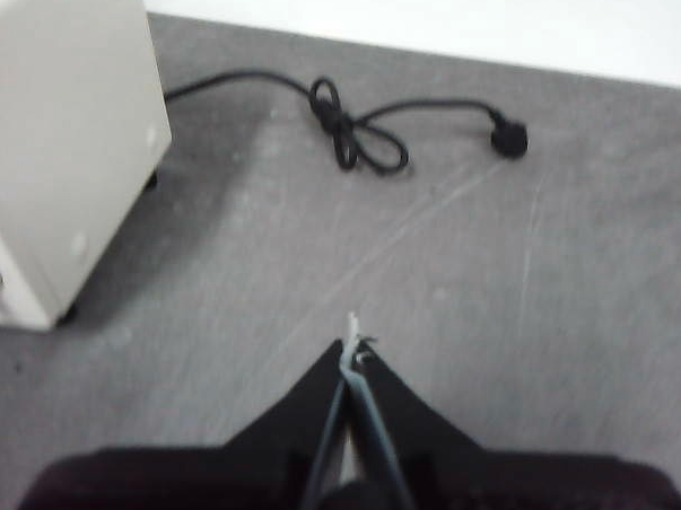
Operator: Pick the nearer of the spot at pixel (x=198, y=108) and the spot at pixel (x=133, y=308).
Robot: The spot at pixel (x=133, y=308).
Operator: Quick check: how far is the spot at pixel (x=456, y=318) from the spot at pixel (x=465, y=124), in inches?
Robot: 11 inches.
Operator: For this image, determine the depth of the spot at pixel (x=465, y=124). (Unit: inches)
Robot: 22 inches.
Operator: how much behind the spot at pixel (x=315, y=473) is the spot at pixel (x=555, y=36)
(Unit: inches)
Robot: 22 inches.
